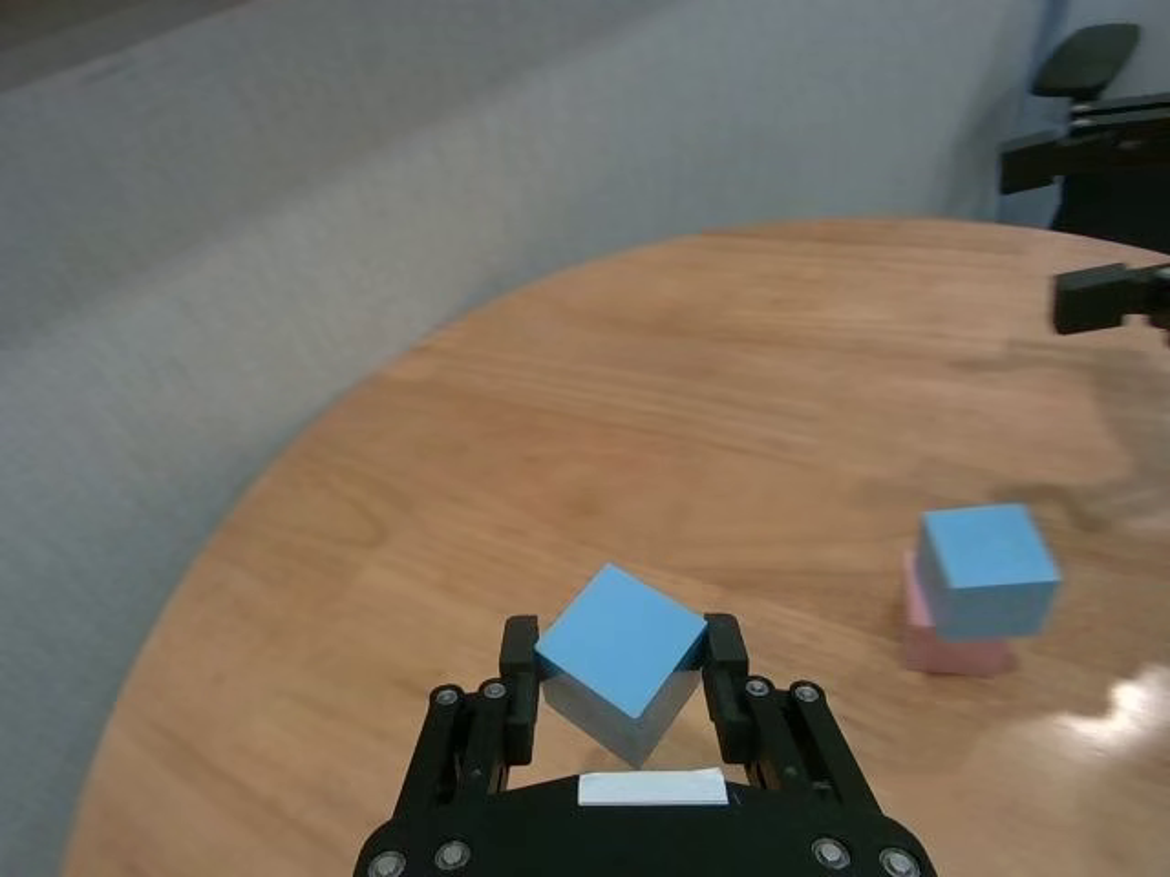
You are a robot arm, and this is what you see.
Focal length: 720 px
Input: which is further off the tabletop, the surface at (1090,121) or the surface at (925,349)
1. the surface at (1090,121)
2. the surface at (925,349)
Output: 1. the surface at (1090,121)
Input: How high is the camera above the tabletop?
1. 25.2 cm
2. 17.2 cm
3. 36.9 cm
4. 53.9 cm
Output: 1. 25.2 cm
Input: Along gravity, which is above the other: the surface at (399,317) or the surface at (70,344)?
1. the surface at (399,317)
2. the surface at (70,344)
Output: 2. the surface at (70,344)
